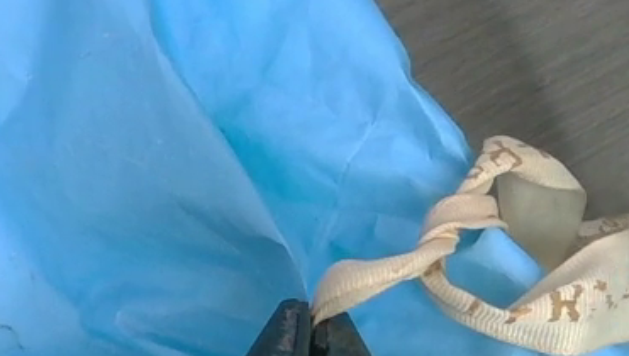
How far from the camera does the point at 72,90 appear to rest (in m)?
0.216

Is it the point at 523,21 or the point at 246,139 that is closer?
the point at 246,139

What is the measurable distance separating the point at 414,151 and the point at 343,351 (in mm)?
77

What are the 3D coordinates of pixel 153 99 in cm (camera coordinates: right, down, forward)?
(-4.5, -2.2, 20.7)

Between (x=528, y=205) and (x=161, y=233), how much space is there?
0.332ft

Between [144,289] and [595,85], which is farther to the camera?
[595,85]

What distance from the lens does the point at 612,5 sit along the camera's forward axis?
364mm

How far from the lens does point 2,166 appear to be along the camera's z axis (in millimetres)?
222

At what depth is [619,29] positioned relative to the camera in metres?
0.363

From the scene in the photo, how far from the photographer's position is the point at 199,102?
0.203 m

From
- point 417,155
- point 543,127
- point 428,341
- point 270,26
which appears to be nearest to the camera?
point 428,341

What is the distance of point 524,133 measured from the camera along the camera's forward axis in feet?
1.153

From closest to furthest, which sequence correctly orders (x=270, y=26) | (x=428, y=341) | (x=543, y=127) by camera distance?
(x=428, y=341), (x=270, y=26), (x=543, y=127)

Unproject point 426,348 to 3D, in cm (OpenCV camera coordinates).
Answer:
(2.3, 3.6, 15.0)

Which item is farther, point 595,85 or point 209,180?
point 595,85

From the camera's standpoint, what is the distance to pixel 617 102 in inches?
14.10

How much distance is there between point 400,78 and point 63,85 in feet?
0.332

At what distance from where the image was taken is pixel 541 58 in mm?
357

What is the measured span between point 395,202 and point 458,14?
0.204 meters

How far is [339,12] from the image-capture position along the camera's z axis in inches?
7.48

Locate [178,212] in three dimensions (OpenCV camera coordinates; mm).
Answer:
(-38, 10, 206)

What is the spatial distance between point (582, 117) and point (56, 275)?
10.02 inches
